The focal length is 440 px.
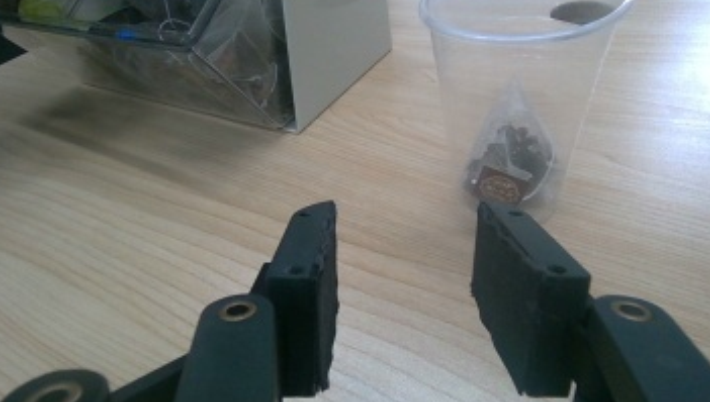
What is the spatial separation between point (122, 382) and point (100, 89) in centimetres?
30.7

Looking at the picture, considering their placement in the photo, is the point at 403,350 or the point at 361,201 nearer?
the point at 403,350

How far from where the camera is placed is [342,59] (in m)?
0.302

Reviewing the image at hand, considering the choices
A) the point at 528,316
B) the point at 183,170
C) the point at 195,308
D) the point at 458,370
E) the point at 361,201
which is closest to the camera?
the point at 528,316

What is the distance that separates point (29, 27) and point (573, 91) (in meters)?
0.330

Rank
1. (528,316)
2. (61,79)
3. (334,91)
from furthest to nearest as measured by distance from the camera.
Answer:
1. (61,79)
2. (334,91)
3. (528,316)

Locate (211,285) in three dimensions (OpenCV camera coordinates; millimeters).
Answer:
(-66, 39, 203)

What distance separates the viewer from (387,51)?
348 mm

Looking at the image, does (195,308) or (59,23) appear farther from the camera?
(59,23)

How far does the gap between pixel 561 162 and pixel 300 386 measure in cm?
14.2

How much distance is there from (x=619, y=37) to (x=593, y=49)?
0.218 metres

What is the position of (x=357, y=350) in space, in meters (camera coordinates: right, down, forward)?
(0.001, 0.057, 0.167)

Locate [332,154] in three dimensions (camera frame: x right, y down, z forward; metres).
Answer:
(-0.013, -0.028, 0.263)

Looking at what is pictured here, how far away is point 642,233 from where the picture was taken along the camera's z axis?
0.598 feet

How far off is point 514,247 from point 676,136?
202mm

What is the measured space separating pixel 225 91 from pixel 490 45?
0.168 m

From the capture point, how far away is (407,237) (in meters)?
0.205

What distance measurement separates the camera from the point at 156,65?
0.265 m

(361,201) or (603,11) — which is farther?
(361,201)

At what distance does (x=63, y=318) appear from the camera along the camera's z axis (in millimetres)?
205

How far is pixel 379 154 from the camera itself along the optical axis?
0.255 m

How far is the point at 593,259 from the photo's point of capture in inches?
6.98

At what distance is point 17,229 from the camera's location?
0.262m
